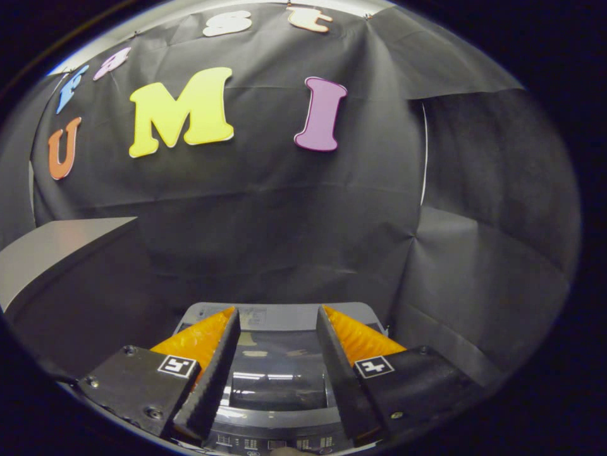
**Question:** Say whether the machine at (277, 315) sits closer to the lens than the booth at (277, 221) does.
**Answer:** Yes.

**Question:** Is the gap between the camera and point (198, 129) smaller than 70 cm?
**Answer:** Yes.

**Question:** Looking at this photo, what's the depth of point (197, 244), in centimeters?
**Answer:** 65.0 cm.

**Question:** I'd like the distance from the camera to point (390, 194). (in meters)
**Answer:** 0.604 m.

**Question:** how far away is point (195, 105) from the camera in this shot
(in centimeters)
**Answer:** 44.1 cm.

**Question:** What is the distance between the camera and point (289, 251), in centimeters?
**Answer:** 73.8 cm.

